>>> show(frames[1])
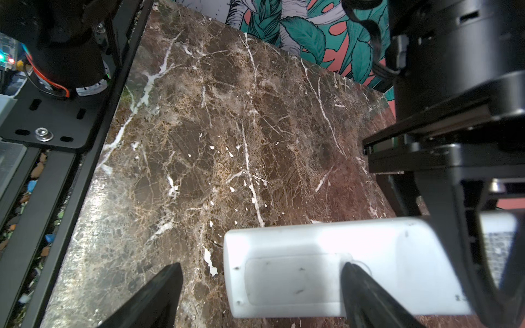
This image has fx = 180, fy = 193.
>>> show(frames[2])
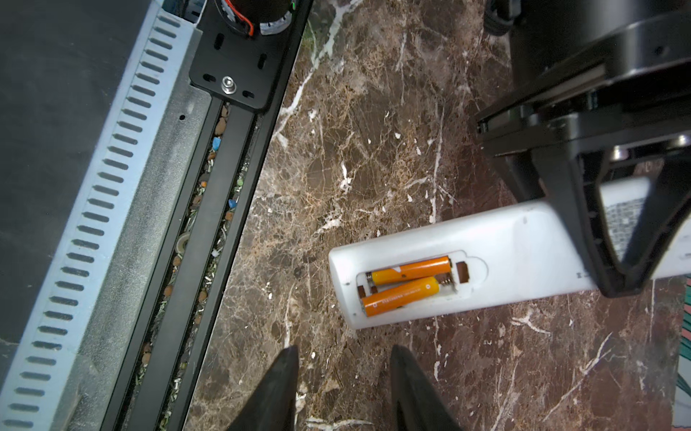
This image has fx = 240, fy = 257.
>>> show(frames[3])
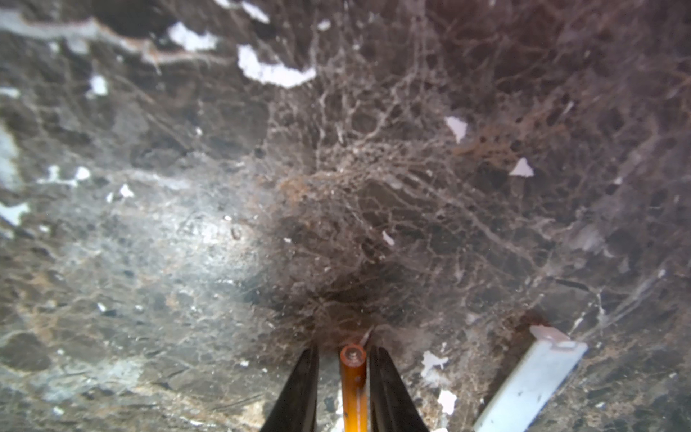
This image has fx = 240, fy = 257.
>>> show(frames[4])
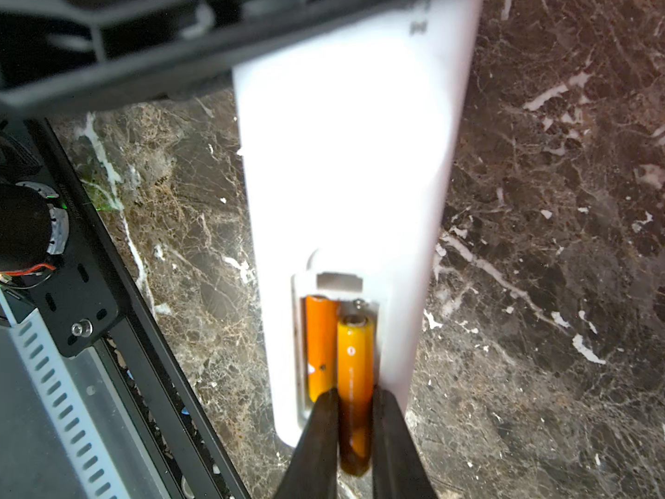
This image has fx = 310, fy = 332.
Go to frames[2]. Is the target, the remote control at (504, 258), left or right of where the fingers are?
It's right for the remote control at (504, 258).
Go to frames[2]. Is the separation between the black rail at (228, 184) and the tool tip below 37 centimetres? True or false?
true
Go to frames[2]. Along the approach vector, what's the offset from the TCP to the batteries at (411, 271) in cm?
Around 4.7 centimetres forward.
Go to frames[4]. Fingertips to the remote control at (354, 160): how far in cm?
Around 7.0 centimetres to the remote control at (354, 160).
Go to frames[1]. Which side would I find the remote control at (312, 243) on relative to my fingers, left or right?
right
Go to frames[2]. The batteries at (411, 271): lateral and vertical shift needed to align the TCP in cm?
4.0 centimetres to the right and 0.4 centimetres up should do it.
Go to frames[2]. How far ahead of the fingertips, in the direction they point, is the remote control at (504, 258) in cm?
It's 4.2 centimetres.
